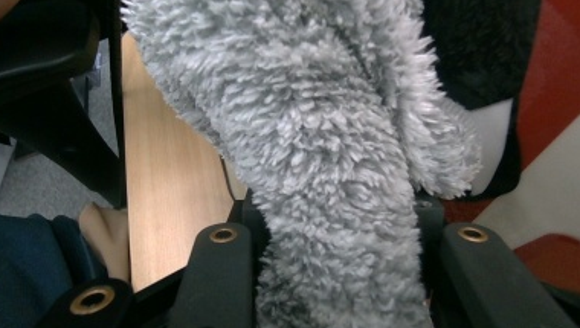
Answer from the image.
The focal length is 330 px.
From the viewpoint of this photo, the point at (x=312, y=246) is 3 inches away.
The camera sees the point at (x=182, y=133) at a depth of 14 inches.
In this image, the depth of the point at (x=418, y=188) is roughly 3 inches.
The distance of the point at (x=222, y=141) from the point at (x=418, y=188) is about 2 inches.
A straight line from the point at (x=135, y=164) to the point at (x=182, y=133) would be 2 inches long.
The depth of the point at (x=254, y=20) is 3 inches.
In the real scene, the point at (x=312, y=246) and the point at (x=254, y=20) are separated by 2 inches, point to point.
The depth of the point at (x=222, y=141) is 3 inches.
